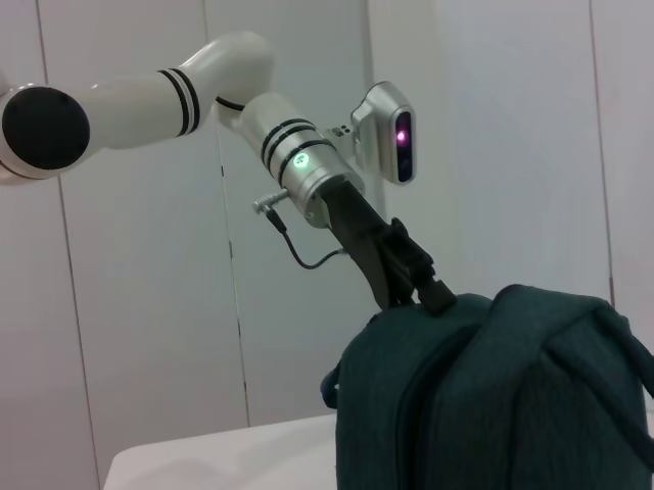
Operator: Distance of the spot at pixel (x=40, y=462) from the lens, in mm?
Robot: 1527 millimetres
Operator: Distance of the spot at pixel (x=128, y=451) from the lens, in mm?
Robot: 723 millimetres
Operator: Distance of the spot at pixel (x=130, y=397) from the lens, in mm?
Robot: 1525 millimetres
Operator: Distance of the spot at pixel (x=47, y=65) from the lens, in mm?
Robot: 1422 millimetres
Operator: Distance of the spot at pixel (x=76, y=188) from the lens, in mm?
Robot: 1451 millimetres
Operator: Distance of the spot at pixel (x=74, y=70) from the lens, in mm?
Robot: 1427 millimetres
